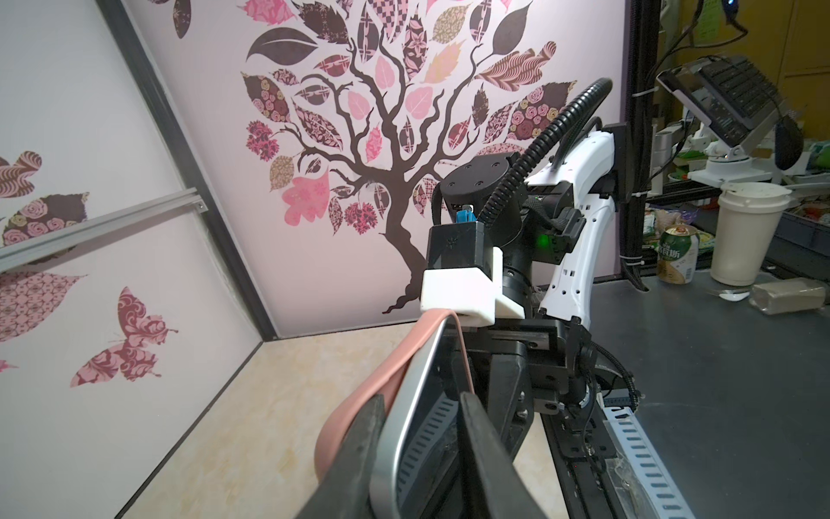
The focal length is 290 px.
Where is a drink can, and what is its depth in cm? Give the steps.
Location: (678, 245)
Opposite edges: (673, 283), (681, 224)
Apparent size = sqrt((681 - 673)**2 + (283 - 224)**2) = 60 px
Real size ~ 12.2 cm
Depth = focal length * real size / apparent size = 290 * 12.2 / 60 = 59.0 cm
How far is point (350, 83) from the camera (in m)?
0.630
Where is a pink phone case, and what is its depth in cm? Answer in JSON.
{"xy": [384, 379], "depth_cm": 9.6}
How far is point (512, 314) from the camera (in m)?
0.186
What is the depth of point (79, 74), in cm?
55.4
